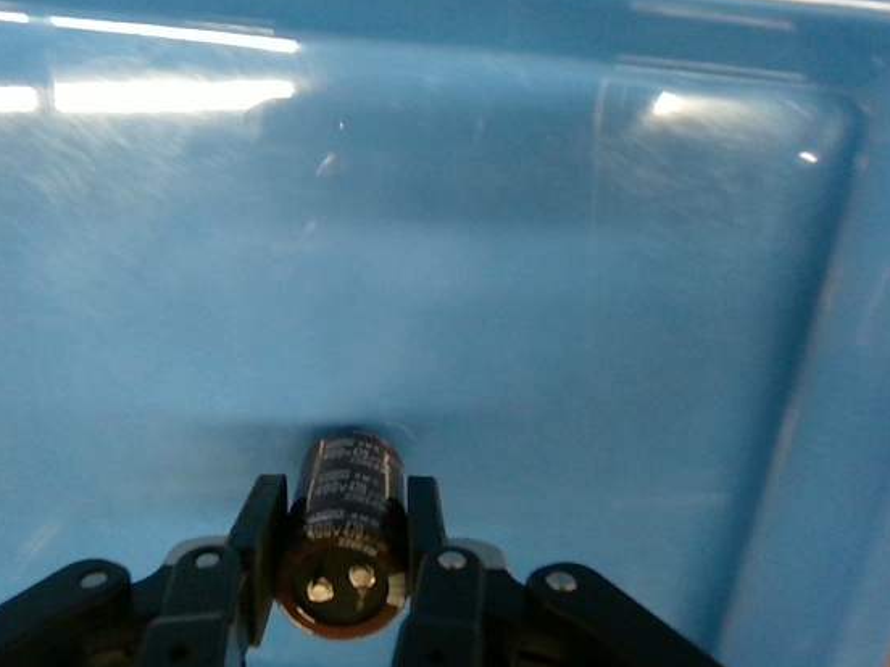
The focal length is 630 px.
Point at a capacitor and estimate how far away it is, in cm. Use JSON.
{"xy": [341, 575], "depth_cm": 13.1}
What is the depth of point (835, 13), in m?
0.13
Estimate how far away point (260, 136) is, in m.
0.16
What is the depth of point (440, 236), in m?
0.16
